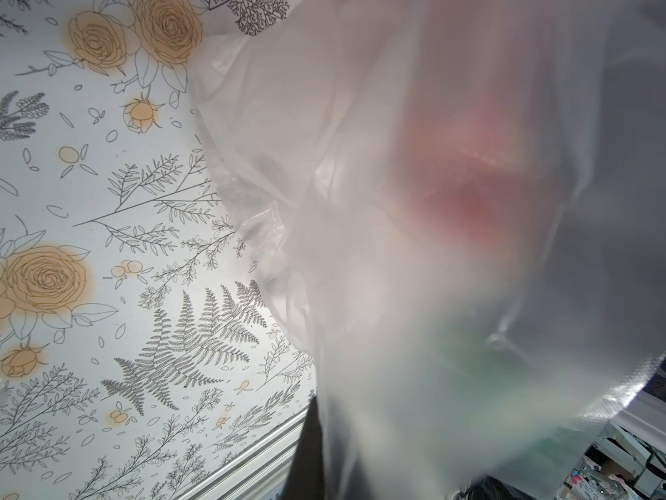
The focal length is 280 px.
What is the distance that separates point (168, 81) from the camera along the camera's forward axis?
0.184 meters

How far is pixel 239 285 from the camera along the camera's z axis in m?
0.258

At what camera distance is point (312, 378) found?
13.85 inches

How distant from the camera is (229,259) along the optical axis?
0.244 meters

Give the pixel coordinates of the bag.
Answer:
(414, 259)

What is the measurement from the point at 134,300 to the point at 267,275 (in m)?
0.107

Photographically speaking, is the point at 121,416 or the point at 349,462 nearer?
the point at 349,462

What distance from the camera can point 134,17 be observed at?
6.49 inches

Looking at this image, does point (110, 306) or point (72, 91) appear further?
point (110, 306)

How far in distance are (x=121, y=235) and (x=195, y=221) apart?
0.050 meters

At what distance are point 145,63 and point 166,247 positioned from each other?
0.117 metres

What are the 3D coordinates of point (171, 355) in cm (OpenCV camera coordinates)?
(-14.0, 8.6, 23.8)

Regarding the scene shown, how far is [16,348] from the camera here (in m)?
0.176

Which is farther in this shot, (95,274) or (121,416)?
(121,416)

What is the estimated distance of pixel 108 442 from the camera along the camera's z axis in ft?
0.749

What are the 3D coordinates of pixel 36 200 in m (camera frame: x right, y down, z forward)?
(-0.180, -0.028, 0.162)

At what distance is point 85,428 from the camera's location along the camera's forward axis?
0.705 feet

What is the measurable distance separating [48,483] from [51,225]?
0.195 metres
